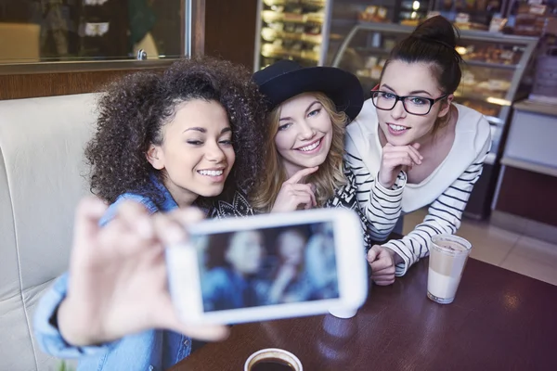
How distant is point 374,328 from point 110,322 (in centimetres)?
61

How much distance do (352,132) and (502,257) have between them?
5.85 ft

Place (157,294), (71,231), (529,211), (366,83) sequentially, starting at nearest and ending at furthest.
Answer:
(157,294), (71,231), (529,211), (366,83)

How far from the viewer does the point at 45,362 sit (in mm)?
1003

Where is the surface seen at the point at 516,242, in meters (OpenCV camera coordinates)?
(1.53, 0.37, 2.87)

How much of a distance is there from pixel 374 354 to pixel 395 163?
1.44 feet

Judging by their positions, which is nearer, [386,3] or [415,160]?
[415,160]

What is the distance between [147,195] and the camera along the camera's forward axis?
70 cm

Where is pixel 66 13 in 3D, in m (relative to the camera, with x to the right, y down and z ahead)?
(-0.96, -0.78, 2.04)

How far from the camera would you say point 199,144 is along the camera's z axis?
0.57m

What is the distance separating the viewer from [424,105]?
3.85 feet

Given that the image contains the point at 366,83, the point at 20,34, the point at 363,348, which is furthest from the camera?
the point at 366,83

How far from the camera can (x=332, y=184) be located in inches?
47.6

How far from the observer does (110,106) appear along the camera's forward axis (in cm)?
81

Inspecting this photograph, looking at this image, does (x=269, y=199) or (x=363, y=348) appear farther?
(x=269, y=199)

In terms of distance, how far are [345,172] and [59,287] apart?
3.35 feet

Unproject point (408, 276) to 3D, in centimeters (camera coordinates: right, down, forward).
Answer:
(31, 22, 106)

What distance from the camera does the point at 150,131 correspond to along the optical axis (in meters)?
0.74

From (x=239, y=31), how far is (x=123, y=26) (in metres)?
0.91

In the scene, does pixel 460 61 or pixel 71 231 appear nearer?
pixel 71 231

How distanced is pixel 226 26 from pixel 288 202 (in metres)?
0.93

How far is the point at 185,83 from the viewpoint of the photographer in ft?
2.51

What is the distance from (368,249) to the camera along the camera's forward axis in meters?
1.17
